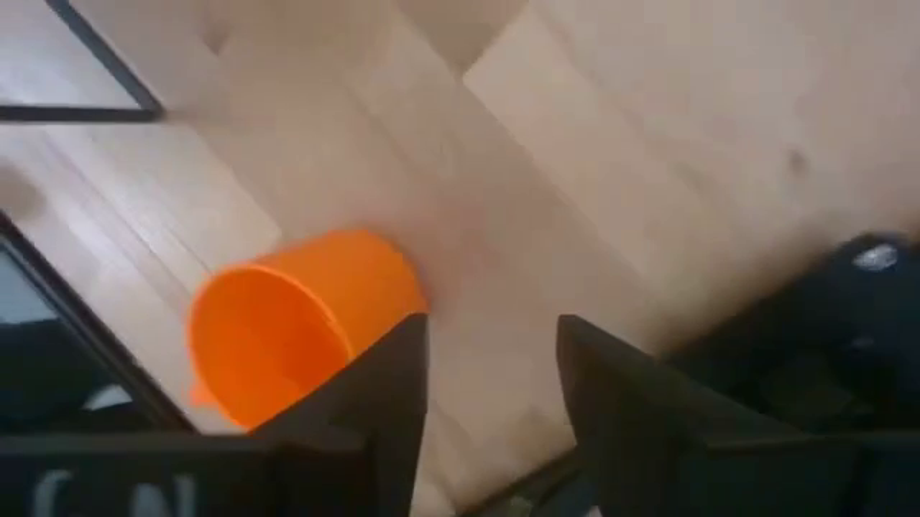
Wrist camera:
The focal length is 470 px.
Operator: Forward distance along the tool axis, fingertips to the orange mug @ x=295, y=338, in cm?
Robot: 13.9
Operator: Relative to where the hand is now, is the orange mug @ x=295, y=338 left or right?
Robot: left
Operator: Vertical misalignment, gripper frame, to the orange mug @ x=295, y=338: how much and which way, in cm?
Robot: 8.1 down
